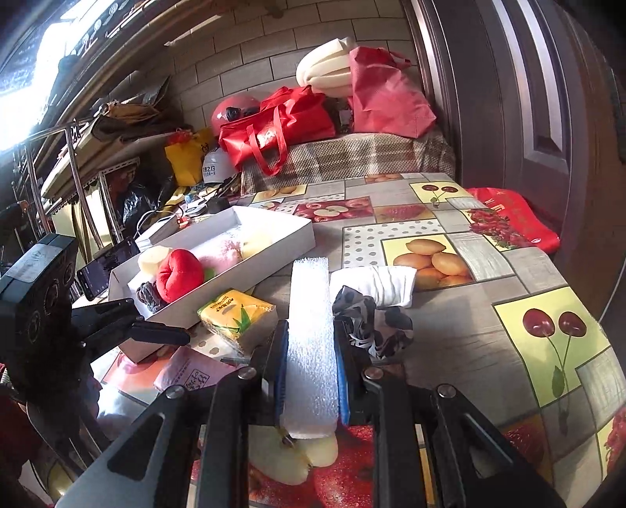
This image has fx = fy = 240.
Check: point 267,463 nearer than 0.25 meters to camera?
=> Yes.
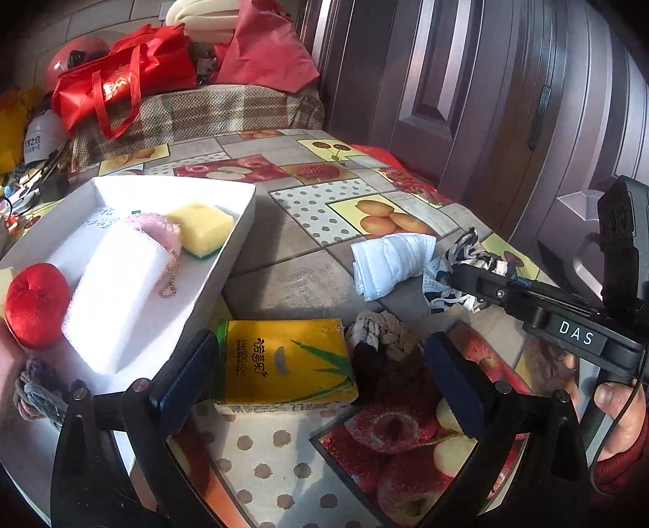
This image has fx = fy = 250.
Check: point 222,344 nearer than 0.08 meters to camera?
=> No.
